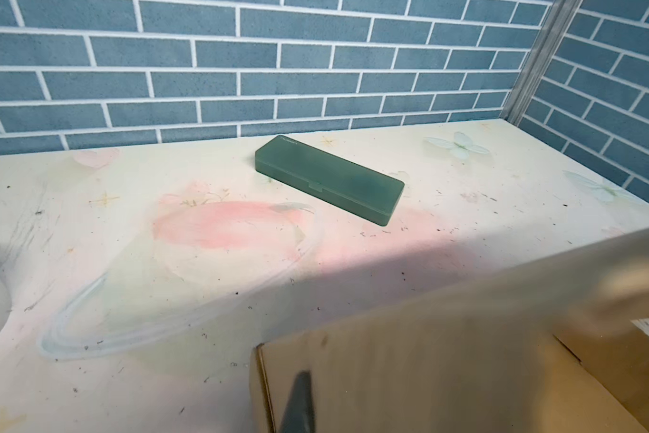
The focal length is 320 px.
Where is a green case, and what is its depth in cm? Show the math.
Location: (341, 182)
Endpoints: (261, 147), (395, 205)
Apparent size = √((395 − 261)² + (205 − 147)²) = 146 px
Physical size ≈ 19.6 cm
Distance = focal length × physical size / apparent size = 320 × 19.6 / 146 = 43.0 cm
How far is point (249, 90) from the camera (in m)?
0.52
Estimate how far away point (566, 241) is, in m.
0.42
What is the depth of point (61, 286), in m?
0.28
